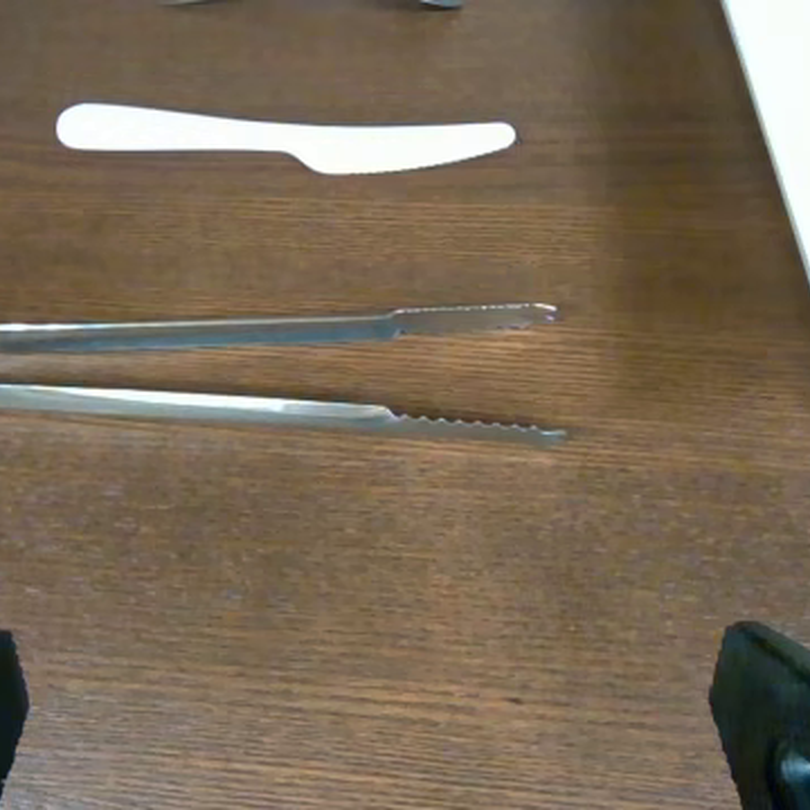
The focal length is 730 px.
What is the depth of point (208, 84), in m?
0.29
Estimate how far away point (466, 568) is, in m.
0.20
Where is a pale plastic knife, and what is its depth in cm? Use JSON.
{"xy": [97, 127], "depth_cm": 28.6}
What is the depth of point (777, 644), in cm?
8.4
